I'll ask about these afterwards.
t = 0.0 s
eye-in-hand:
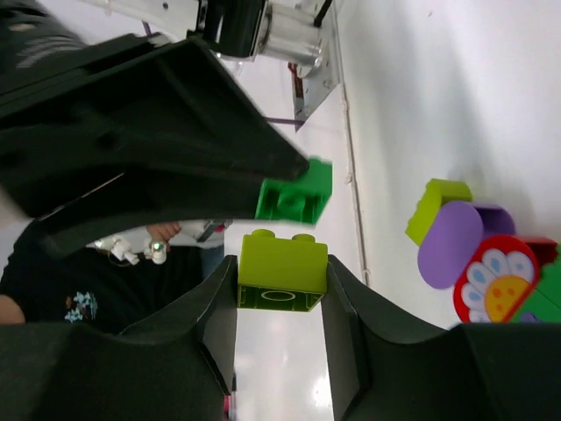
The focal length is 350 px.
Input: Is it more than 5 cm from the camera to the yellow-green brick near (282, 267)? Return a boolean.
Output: True
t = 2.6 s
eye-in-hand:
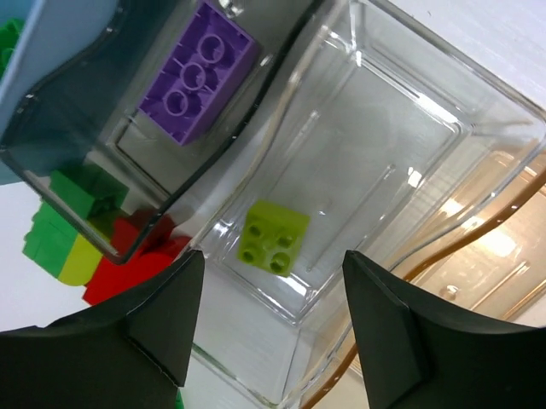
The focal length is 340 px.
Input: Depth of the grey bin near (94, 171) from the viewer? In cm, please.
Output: Approx. 20.6 cm.
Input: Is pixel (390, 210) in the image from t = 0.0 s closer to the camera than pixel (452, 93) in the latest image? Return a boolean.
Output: False
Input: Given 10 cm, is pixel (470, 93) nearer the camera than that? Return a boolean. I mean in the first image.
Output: False
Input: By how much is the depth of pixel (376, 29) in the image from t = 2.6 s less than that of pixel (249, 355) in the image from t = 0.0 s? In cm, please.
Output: 52.2 cm.
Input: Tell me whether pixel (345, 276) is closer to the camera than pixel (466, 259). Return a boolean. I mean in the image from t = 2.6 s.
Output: True
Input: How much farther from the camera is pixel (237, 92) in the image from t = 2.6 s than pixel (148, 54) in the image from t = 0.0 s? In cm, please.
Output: 2.8 cm.
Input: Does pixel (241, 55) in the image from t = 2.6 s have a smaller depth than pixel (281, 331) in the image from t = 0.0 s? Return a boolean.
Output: True
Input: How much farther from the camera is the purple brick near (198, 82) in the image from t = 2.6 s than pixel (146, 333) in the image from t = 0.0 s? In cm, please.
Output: 9.9 cm.
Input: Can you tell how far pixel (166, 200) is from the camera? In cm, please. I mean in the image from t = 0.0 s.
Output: Approx. 17.6 cm.
